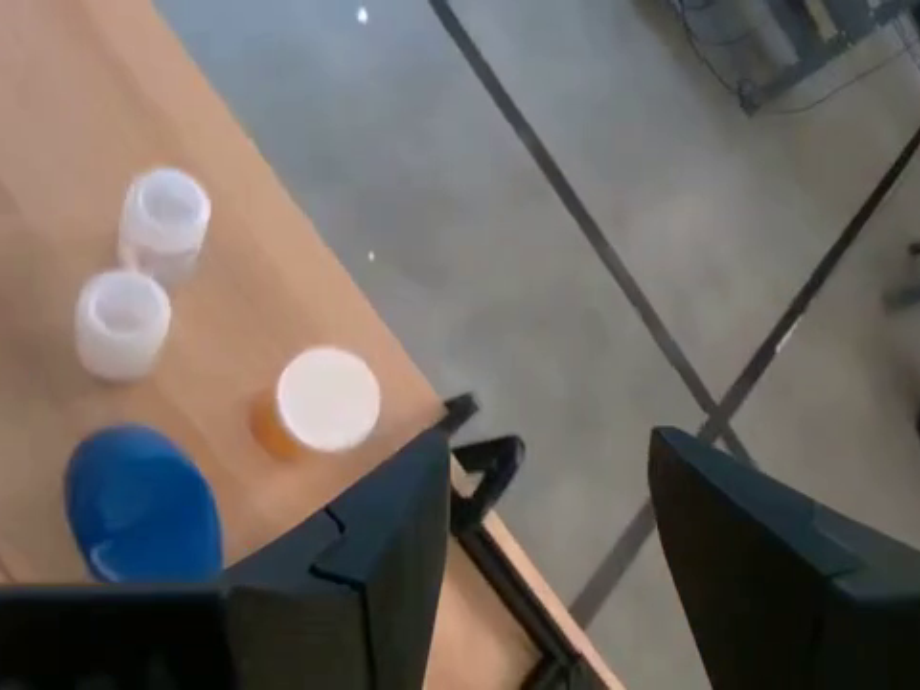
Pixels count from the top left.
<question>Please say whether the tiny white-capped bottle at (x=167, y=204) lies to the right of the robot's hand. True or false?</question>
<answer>false</answer>
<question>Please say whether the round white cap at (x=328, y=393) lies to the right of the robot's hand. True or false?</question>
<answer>false</answer>
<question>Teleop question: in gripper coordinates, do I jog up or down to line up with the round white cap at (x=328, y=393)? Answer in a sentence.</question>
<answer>Move down.</answer>
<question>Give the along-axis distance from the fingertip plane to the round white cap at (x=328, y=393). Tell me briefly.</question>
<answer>Roughly 14.5 centimeters ahead of the tips.</answer>
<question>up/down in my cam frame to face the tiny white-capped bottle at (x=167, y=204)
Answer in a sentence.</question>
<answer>It's up.</answer>
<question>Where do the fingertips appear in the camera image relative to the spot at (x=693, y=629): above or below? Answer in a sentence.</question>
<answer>In the camera image, the fingertips are above the spot at (x=693, y=629).</answer>
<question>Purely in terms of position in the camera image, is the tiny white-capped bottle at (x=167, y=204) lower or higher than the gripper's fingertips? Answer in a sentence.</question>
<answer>The tiny white-capped bottle at (x=167, y=204) is higher in the camera image.</answer>
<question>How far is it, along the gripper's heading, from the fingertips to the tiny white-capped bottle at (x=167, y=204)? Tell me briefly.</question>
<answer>About 17.2 centimeters.</answer>
